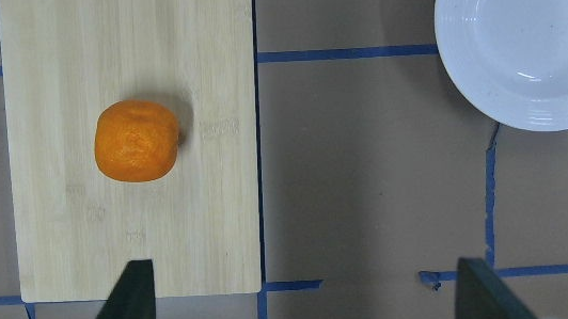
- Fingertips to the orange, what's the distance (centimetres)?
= 29.7
